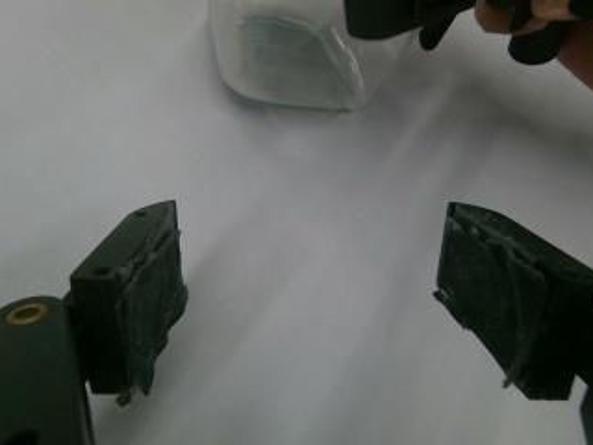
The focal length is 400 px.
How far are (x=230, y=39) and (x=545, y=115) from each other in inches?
8.01

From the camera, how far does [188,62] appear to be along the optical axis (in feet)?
0.563

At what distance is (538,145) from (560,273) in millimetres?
206

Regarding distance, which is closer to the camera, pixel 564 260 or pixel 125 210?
pixel 564 260

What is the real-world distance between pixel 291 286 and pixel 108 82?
106 mm

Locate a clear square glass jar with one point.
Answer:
(299,49)

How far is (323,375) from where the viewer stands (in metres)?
0.134

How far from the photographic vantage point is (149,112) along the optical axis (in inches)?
6.02

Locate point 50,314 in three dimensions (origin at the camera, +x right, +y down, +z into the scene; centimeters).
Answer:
(-3.9, 1.5, 6.2)

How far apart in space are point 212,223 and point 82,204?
4.3 centimetres

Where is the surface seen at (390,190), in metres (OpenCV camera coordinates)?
(0.041, -0.015, 0.183)

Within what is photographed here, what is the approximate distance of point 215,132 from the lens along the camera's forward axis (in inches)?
6.32

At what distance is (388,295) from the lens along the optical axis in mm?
158

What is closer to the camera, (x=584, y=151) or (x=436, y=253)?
(x=436, y=253)

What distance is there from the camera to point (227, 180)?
15.3 cm

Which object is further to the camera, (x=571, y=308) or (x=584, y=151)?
(x=584, y=151)

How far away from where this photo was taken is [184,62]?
0.560ft

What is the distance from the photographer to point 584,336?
0.235 ft
